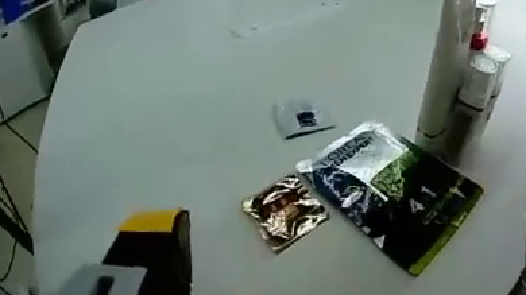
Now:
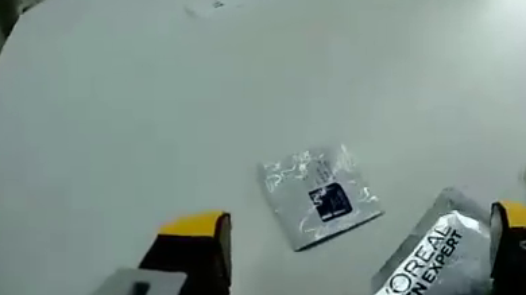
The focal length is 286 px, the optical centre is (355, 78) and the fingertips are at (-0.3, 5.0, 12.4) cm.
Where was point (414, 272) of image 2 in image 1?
[341, 152]
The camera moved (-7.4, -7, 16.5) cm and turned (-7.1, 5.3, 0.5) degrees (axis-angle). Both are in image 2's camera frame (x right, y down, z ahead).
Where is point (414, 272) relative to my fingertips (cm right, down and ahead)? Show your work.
In image 1: (341, 152)
Lens distortion: too large to triangulate
Estimated depth ≈ 13.3 cm
Right of the camera ≈ 3.4 cm
Down from the camera ≈ 11.1 cm
From the fingertips = (right, down, depth) − fingertips = (3.4, 11.1, 13.3) − (-0.3, 5.0, 12.4) = (3.7, 6.1, 0.9) cm
Is that point where the fingertips would close? no
